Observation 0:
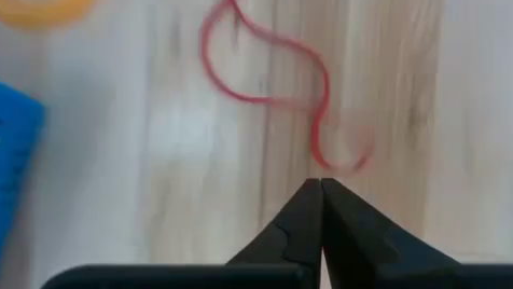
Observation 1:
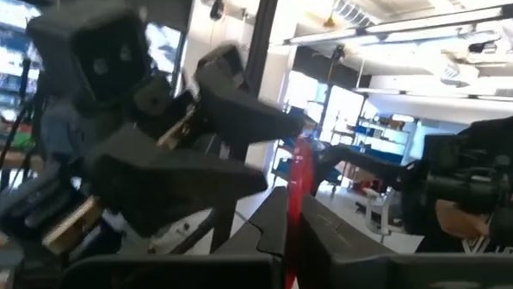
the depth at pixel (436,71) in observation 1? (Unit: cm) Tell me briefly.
Depth: 410.7 cm.
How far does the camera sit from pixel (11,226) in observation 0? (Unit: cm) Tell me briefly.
16.0 cm or so.
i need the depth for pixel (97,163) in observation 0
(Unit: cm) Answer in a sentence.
I'd say 15.7 cm.
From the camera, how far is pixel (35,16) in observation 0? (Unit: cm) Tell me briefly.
About 15.4 cm from the camera.
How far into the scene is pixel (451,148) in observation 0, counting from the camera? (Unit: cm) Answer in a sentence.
It's roughly 15.1 cm from the lens.
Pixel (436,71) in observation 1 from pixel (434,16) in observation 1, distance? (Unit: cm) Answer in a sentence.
I'd say 218.6 cm.
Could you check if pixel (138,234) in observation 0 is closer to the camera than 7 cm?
no
